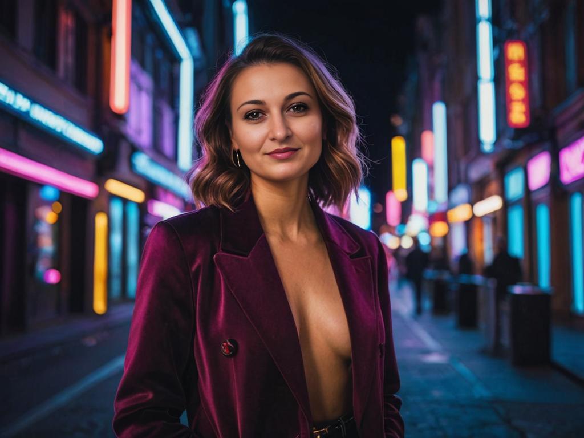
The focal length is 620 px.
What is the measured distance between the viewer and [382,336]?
81.4 inches

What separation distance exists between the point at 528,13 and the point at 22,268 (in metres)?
14.1

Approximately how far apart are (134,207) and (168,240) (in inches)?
762

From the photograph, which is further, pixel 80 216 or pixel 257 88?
pixel 80 216

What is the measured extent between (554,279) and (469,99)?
1375cm

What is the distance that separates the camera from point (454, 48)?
94.9 ft

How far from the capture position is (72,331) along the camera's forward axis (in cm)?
1170

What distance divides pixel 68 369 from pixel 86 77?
993 cm

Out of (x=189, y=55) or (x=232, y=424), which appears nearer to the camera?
(x=232, y=424)

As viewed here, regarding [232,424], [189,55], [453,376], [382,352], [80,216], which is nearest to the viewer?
[232,424]

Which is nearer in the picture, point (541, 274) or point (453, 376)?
point (453, 376)

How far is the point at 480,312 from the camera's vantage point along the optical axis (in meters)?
11.8

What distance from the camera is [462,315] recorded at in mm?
13367

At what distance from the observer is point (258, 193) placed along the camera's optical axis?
2.11m

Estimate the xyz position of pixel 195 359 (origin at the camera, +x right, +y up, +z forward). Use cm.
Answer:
(-27, -39, 173)

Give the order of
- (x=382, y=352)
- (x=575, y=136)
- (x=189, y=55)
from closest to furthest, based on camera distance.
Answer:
(x=382, y=352) < (x=575, y=136) < (x=189, y=55)

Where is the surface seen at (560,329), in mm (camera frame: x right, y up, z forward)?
(5652, -2320, 12992)

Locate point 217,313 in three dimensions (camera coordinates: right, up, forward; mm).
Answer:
(-210, -266, 1732)

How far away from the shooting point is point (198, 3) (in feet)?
94.8

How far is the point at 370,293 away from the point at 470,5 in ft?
85.2

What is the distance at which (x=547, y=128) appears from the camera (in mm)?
14672

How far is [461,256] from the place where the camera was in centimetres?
1756

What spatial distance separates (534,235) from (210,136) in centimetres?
1621
